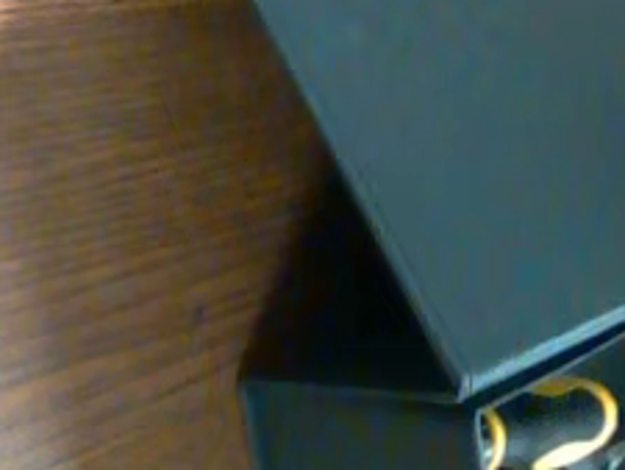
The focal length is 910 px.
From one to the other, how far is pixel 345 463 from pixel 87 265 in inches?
3.17

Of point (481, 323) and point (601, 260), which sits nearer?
point (481, 323)

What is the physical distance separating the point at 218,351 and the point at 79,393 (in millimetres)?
41

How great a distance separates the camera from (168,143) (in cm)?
24.0

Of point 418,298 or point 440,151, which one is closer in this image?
point 418,298

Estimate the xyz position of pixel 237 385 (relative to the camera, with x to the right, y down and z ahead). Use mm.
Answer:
(-20, 41, 250)

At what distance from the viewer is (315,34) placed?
0.22 m

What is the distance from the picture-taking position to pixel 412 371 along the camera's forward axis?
8.48 inches

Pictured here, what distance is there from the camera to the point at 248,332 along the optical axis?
254mm

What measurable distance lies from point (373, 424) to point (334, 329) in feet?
0.17

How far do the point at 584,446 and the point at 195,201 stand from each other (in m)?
0.16

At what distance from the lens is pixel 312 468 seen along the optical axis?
0.774 ft

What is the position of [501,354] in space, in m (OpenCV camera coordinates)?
(0.042, 0.026, 0.200)

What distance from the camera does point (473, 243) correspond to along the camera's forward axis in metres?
0.21

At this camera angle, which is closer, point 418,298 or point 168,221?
point 418,298

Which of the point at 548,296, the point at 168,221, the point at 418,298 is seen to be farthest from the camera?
the point at 168,221

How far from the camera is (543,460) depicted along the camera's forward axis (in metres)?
0.29

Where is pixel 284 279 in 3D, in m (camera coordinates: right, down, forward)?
(-0.008, 0.013, 0.262)

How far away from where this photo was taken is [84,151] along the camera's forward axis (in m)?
0.23

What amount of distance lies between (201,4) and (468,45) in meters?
0.07

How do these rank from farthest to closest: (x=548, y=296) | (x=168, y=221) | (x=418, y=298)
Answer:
(x=168, y=221) → (x=548, y=296) → (x=418, y=298)

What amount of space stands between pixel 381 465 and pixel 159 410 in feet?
0.20

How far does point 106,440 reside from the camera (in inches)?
8.88
